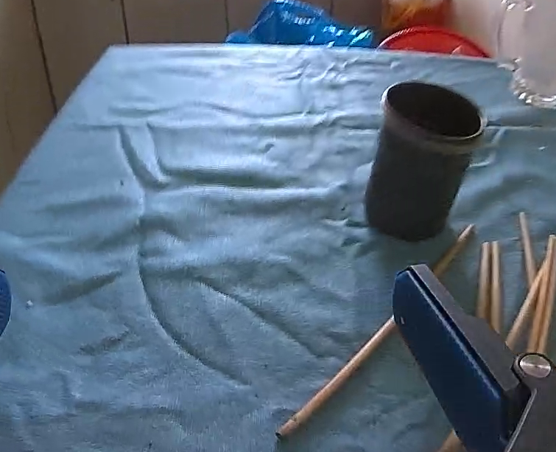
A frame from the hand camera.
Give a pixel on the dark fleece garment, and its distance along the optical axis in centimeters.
I can't tell, because I don't see any dark fleece garment.
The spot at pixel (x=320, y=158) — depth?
It's roughly 43.0 centimeters from the lens.
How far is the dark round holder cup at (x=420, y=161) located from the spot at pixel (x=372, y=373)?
That's roughly 14.4 centimeters.
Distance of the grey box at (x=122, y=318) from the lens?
This photo doesn't show any grey box.
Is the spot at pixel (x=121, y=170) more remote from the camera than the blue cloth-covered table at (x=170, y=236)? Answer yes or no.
Yes.
